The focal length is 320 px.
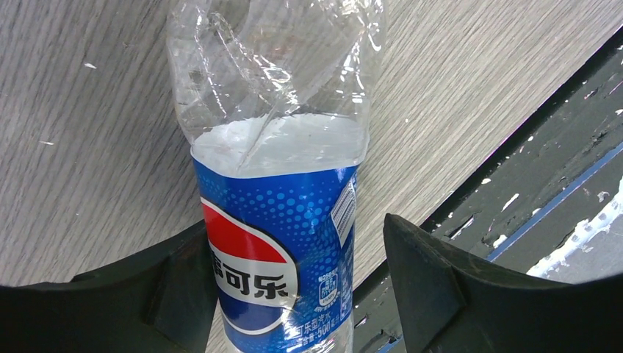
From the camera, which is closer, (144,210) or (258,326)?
(258,326)

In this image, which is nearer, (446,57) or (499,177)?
(446,57)

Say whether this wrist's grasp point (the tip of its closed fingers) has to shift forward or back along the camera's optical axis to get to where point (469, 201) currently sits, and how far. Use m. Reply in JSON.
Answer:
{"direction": "forward", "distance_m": 0.035}

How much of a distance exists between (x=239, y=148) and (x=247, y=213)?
0.020 m

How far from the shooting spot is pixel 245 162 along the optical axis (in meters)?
0.092

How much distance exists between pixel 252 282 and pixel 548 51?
0.527ft

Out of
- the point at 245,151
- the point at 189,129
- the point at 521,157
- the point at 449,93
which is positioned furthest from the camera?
the point at 521,157

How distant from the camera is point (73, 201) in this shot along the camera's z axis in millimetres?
129

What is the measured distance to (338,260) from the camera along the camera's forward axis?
0.111 m

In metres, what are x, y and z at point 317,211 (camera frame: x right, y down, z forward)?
(0.002, 0.011, 0.099)

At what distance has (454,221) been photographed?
190mm

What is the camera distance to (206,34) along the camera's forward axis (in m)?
0.107

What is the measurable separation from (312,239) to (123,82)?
8.5 centimetres

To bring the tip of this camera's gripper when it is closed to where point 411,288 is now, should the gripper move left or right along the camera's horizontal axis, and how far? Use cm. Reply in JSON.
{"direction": "right", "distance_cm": 3.7}

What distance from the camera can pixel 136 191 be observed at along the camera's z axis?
0.133 metres

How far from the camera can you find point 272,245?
0.323 ft

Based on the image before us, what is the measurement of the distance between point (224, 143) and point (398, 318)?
20.0cm

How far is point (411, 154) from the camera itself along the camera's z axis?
156mm

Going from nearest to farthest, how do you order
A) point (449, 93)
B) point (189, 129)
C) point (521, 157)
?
point (189, 129) < point (449, 93) < point (521, 157)

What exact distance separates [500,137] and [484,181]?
2.7 cm

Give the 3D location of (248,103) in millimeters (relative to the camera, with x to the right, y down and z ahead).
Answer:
(-23, -27, 116)

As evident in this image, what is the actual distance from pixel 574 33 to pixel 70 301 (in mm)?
198

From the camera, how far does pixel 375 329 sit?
0.768ft

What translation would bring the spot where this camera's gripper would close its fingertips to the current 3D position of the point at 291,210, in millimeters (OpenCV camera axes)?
(-3, -8, -54)

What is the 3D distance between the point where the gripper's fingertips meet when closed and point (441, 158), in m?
0.076

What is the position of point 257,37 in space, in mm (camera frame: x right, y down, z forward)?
(-19, -49, 111)

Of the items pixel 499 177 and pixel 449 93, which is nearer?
pixel 449 93
